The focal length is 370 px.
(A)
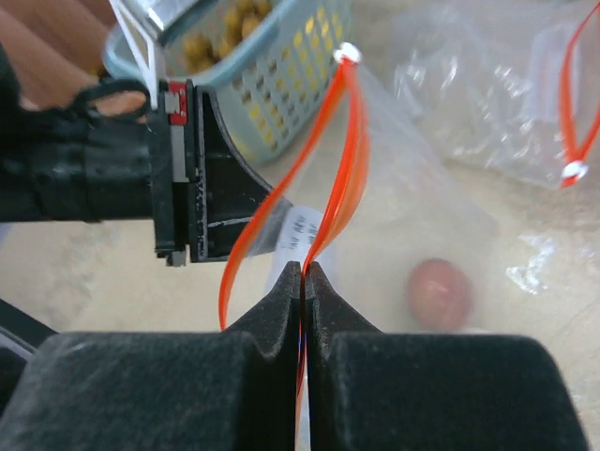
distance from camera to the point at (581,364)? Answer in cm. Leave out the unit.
31.1
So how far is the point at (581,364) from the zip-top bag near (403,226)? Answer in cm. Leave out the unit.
20.0
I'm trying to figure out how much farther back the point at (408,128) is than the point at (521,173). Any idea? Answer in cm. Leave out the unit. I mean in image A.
10.1
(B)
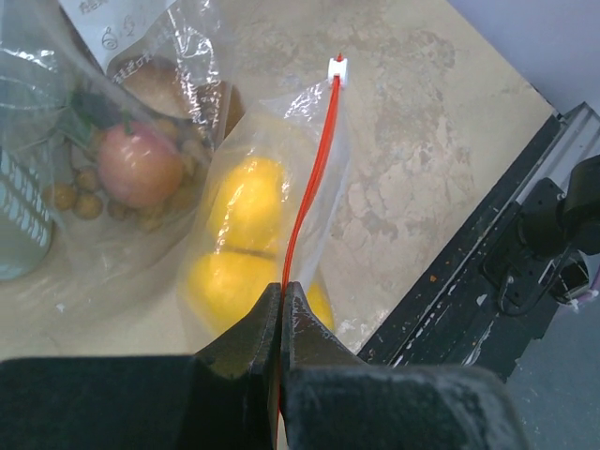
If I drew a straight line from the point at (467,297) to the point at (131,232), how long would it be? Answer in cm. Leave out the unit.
37.9
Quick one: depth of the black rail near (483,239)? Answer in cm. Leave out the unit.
46.8
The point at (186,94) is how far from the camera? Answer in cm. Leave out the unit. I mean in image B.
31.5
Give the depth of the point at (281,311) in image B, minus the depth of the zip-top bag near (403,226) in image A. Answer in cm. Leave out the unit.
-29.8
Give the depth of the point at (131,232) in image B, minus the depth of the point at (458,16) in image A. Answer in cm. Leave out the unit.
-13.1
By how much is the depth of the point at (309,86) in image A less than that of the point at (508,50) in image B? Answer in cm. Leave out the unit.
15.7
